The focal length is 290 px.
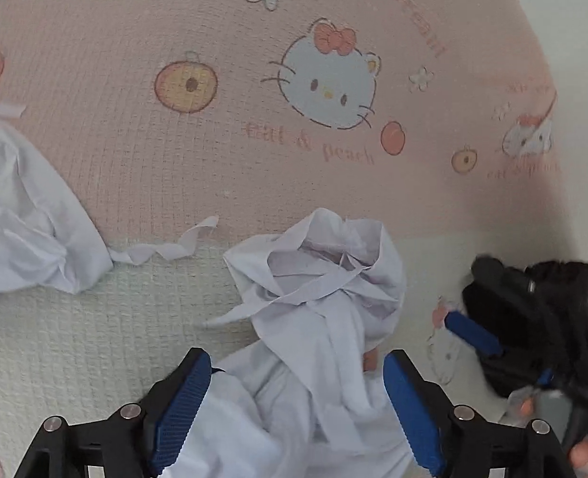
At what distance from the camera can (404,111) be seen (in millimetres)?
448

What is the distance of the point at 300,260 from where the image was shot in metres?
0.26

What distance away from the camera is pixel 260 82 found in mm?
301

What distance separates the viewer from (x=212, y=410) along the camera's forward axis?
14.8 cm

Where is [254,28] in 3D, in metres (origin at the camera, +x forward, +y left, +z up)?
(0.260, 0.043, 0.234)

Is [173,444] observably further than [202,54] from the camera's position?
No

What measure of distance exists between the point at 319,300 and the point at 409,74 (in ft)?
1.30

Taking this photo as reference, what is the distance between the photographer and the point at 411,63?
14.86 inches

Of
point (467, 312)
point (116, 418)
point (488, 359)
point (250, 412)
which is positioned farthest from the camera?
point (467, 312)

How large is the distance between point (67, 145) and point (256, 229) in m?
0.20

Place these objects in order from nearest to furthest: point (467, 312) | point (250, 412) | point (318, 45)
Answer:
point (250, 412)
point (318, 45)
point (467, 312)

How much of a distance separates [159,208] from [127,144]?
7.4 cm

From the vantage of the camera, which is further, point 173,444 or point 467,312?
point 467,312

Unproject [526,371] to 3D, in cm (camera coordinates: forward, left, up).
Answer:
(16.3, -18.9, -9.9)

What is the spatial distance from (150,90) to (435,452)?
1.087 ft

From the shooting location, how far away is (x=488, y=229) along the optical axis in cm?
57.2

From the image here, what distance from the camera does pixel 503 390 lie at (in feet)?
1.20

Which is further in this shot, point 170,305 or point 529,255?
point 529,255

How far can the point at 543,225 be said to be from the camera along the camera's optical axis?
0.47 m

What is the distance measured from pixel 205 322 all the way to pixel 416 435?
18.2cm

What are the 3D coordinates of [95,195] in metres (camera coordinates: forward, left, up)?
(0.202, 0.164, 0.041)

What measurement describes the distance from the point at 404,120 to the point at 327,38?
8.75 inches

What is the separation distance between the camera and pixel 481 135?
51.5cm
